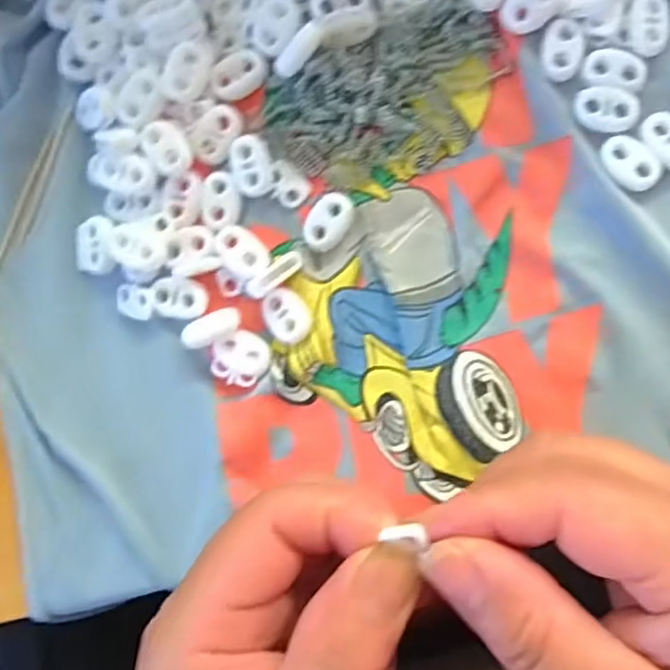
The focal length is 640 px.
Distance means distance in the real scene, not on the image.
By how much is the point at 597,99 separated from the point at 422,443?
13.9 centimetres

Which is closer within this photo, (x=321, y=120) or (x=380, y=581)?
(x=380, y=581)

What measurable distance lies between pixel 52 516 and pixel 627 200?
0.25 metres

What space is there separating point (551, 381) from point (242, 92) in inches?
6.23

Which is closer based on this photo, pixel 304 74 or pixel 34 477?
pixel 304 74

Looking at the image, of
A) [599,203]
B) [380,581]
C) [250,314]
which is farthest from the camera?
[250,314]

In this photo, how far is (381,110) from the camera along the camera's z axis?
0.23 meters

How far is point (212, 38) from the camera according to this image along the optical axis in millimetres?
246

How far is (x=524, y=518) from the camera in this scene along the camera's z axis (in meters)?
0.14

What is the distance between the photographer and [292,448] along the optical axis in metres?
0.24

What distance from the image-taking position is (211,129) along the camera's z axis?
9.58 inches

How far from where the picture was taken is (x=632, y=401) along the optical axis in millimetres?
216

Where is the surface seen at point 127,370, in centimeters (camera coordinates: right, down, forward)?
(-7.7, 1.3, 25.5)

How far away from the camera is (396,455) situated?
0.23m

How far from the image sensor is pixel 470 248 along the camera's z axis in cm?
22.9

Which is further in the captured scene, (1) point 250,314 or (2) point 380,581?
(1) point 250,314

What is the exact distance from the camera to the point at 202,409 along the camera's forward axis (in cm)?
24.8

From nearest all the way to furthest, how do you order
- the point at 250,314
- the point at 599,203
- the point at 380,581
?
the point at 380,581 → the point at 599,203 → the point at 250,314

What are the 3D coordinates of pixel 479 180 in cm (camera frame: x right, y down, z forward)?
(5.4, -5.7, 22.7)

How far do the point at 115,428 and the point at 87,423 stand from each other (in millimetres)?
12

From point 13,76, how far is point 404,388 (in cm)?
19.7

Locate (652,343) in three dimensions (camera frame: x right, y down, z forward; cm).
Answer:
(11.3, 0.3, 21.3)

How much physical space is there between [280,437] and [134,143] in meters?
0.12
